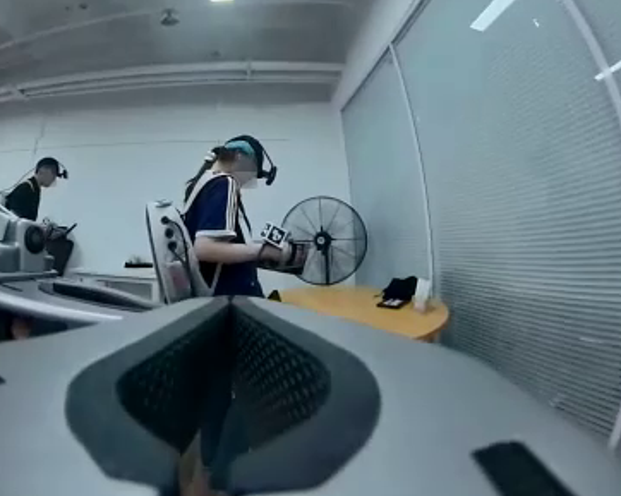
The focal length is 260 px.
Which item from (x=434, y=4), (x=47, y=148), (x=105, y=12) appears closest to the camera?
(x=434, y=4)

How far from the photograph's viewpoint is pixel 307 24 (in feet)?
6.709

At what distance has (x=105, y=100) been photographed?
203.6 cm

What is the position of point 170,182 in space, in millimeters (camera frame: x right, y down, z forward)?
(-1405, -618, 2304)

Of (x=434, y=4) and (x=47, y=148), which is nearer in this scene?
(x=434, y=4)

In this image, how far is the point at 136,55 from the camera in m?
1.902

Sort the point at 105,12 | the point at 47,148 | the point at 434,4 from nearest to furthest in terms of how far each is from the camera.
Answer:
the point at 434,4, the point at 105,12, the point at 47,148

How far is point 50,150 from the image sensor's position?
190.0cm

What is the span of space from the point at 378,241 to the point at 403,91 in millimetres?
1124

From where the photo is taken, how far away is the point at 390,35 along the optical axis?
1407 mm

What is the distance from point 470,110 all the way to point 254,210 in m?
1.950

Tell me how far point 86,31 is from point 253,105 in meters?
2.137

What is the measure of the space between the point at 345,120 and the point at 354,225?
1.037 metres

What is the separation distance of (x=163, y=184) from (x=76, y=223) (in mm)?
1113

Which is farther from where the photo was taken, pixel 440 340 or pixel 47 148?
pixel 47 148

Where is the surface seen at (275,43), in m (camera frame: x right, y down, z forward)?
(-0.271, -2.172, 2.219)

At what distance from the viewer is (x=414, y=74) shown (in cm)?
136.2

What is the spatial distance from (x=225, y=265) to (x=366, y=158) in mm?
1703

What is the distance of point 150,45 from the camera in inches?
72.60

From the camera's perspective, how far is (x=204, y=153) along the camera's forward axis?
2.369 meters

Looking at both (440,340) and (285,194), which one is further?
(285,194)

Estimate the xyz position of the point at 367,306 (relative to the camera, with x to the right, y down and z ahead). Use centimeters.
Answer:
(29.1, 29.6, 138.3)

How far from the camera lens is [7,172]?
1.732m
